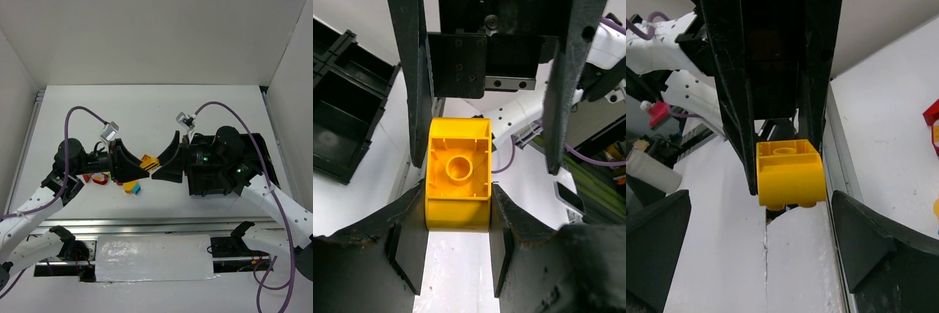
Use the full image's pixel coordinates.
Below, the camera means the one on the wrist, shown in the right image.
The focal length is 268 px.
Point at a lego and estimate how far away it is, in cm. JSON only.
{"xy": [790, 178], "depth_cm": 12.3}
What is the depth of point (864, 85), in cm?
62.0
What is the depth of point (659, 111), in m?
1.418
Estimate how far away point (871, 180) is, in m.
0.481
